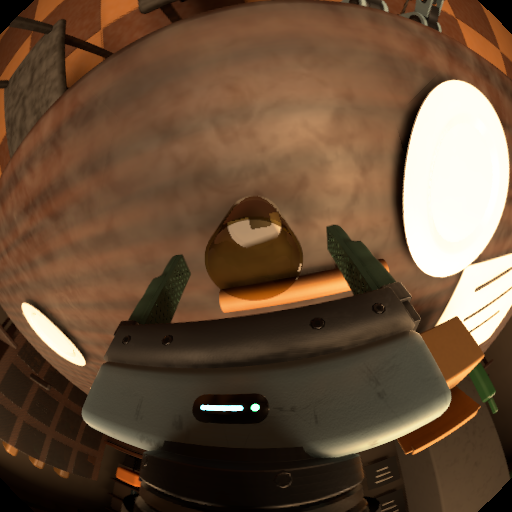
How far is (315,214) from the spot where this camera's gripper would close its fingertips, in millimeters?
70

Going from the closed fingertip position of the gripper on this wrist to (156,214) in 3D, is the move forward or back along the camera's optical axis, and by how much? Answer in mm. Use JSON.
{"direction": "forward", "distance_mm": 25}

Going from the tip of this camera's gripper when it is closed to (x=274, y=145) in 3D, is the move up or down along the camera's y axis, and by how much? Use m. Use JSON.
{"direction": "up", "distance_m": 0.086}

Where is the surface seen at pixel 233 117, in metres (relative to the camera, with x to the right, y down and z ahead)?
(-0.018, -0.110, 0.136)

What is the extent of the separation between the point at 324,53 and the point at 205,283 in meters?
0.256

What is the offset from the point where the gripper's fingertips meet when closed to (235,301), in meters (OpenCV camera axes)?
(-0.019, 0.049, 0.047)

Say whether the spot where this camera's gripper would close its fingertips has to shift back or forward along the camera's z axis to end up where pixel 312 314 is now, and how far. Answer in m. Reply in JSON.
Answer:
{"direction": "back", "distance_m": 0.092}

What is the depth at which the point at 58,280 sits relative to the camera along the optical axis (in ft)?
0.737

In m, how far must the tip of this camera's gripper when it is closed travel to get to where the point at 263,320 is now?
0.093

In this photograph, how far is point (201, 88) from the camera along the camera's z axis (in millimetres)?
121

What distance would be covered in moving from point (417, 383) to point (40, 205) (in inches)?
14.62

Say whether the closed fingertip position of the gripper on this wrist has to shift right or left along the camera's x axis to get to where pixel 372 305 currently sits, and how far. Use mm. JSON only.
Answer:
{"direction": "right", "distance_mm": 39}

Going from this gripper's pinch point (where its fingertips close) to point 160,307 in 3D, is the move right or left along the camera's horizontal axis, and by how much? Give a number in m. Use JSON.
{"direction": "left", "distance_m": 0.055}

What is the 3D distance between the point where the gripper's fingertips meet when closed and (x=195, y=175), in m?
0.083

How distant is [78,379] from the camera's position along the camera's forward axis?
19.68 inches

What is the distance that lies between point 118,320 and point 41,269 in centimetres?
18.3

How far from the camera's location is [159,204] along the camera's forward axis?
172 mm

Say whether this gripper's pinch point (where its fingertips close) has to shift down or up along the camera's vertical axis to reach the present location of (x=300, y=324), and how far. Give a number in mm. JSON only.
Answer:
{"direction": "down", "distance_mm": 24}

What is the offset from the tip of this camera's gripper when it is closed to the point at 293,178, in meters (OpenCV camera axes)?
(0.033, -0.062, 0.010)

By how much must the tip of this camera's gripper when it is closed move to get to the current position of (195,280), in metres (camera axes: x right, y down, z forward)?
(-0.065, 0.031, 0.064)
